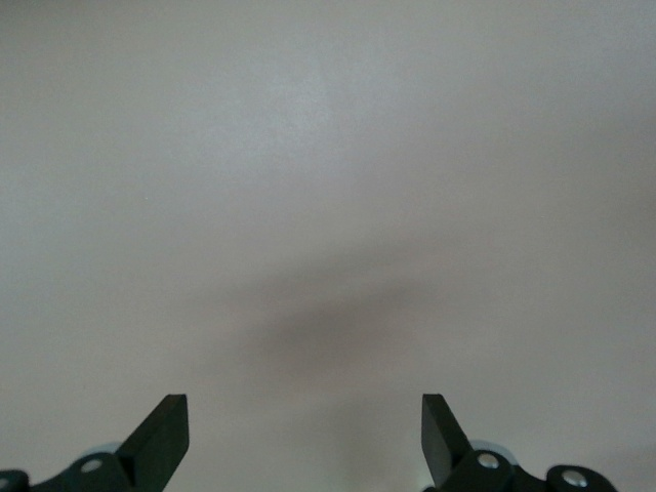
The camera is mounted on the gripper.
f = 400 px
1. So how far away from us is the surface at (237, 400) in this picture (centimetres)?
Depth: 58.6 cm.
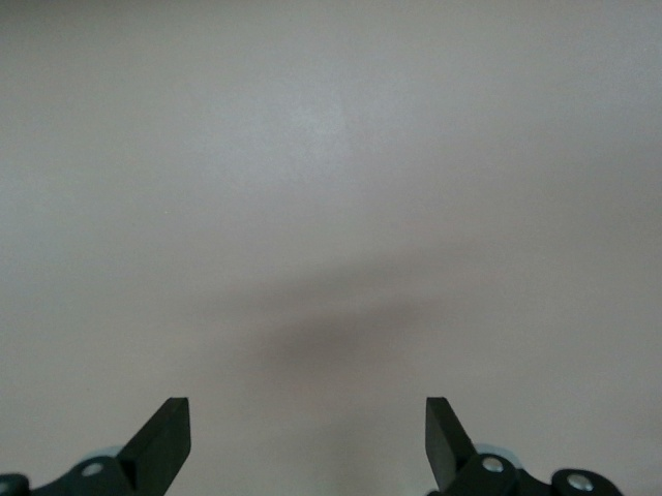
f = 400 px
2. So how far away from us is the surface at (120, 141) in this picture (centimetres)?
Depth: 53.4 cm.
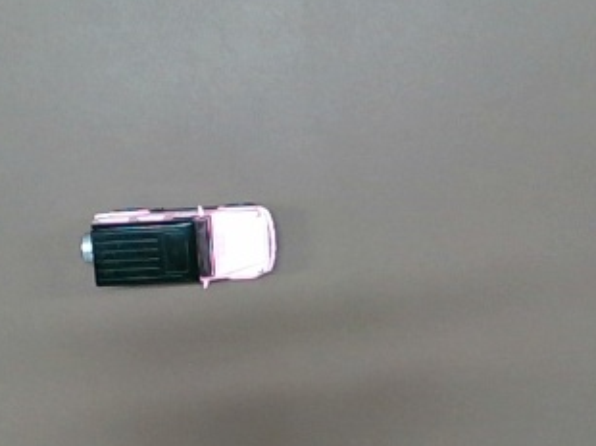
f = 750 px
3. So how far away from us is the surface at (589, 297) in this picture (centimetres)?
Depth: 55.5 cm.
